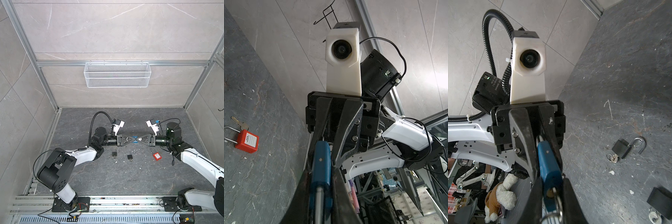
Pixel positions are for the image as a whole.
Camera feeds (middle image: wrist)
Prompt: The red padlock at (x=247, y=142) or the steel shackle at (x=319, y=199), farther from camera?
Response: red padlock

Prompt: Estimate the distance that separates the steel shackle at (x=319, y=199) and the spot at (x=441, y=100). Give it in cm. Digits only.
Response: 87.0

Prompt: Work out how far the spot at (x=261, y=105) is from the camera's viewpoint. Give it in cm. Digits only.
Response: 39.7

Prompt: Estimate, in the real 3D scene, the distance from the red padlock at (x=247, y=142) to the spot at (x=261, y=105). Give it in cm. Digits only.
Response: 15.8

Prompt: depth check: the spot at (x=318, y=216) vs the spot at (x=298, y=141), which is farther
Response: spot at (x=298, y=141)

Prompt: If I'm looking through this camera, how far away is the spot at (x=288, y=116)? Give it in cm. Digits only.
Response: 53.9

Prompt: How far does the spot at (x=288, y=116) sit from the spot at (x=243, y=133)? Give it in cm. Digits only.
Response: 26.6

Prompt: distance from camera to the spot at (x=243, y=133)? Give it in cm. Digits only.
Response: 27.4

